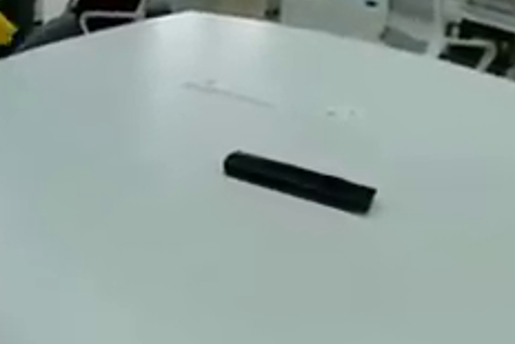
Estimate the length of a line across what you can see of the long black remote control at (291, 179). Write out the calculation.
True size ≈ 15.2 cm
Opposite edges: (225, 161), (372, 202)
Apparent size = √((372 - 225)² + (202 - 161)²) = 153 px
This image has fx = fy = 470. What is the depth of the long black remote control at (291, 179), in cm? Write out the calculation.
Depth = focal length × true size / apparent size = 470 × 15.2 / 153 = 46.7 cm
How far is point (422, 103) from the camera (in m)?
0.751
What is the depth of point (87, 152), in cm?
46.9
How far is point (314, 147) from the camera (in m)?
0.537
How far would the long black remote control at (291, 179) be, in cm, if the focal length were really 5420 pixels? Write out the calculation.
Depth = focal length × true size / apparent size = 5420 × 15.2 / 153 = 538.5 cm
